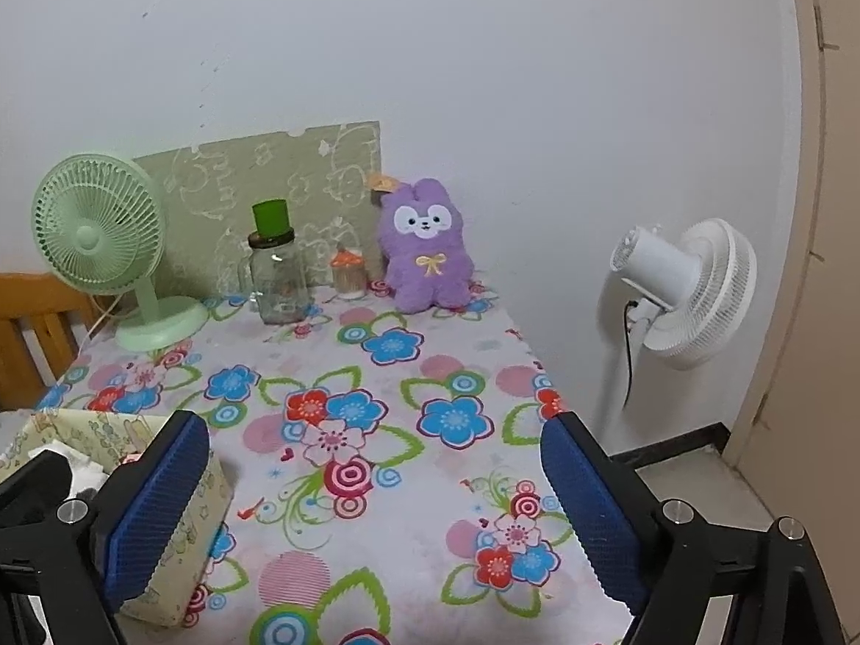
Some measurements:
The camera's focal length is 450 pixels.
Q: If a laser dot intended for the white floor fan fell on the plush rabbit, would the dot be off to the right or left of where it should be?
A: left
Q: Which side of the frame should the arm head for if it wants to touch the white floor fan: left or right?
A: right
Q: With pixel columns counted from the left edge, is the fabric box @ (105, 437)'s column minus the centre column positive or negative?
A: negative
